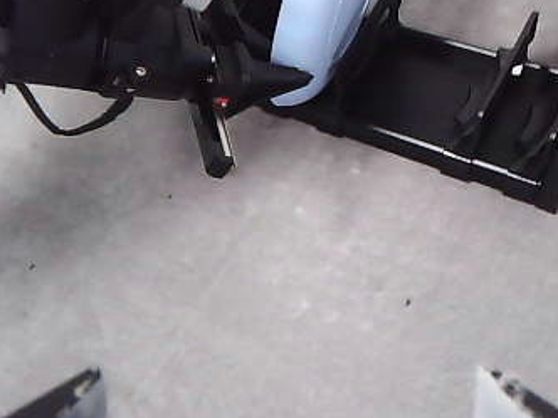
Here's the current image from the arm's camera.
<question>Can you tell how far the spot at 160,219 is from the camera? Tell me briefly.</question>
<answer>In camera coordinates, the spot at 160,219 has a depth of 61.4cm.</answer>
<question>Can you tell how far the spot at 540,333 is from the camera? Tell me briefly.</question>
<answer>In camera coordinates, the spot at 540,333 has a depth of 50.6cm.</answer>
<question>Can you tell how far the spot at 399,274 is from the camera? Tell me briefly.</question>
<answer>In camera coordinates, the spot at 399,274 has a depth of 54.9cm.</answer>
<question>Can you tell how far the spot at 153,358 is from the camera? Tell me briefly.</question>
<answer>In camera coordinates, the spot at 153,358 has a depth of 55.0cm.</answer>
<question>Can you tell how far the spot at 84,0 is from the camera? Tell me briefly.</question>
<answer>In camera coordinates, the spot at 84,0 has a depth of 40.5cm.</answer>
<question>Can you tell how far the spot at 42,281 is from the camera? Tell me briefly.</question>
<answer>In camera coordinates, the spot at 42,281 has a depth of 60.3cm.</answer>
